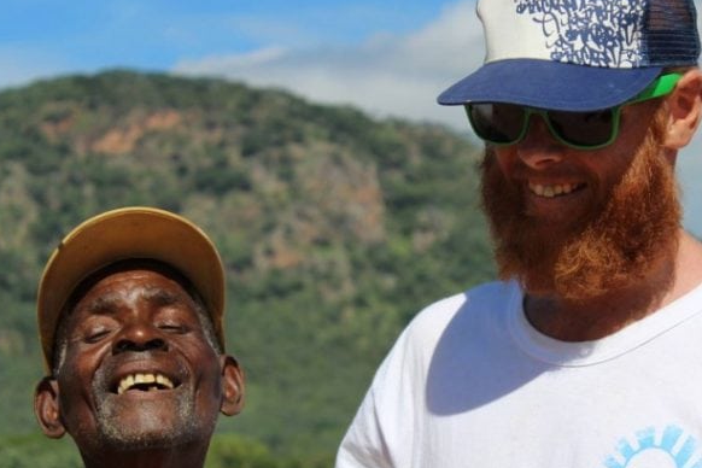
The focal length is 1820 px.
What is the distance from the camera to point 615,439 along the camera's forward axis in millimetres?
2942

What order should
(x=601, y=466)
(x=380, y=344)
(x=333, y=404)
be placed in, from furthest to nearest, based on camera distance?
(x=380, y=344)
(x=333, y=404)
(x=601, y=466)

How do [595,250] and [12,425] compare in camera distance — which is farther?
[12,425]

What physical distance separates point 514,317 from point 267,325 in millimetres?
73300

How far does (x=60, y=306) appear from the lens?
334 centimetres

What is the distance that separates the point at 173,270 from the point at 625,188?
33.8 inches

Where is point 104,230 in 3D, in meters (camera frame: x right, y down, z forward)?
(-0.44, -0.01, 3.26)

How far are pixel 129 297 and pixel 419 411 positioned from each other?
57 centimetres

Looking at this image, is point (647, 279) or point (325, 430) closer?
point (647, 279)

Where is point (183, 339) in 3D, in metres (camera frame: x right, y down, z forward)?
(-0.30, 0.19, 3.27)

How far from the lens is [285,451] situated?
43.2 meters

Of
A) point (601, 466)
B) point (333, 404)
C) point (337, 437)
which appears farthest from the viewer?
point (333, 404)

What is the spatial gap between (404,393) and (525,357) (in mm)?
327

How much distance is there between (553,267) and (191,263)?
69 cm

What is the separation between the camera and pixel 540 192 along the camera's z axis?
3.15 metres

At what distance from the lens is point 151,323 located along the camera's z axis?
3.27m

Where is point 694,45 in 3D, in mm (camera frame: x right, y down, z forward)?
(601, -331, 3164)

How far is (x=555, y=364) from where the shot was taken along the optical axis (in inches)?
122

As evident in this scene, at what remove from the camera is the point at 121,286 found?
130 inches

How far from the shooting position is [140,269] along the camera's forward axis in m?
3.34

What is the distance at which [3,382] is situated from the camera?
224 ft

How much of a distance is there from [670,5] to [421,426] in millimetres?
877

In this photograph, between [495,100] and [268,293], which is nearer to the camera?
[495,100]
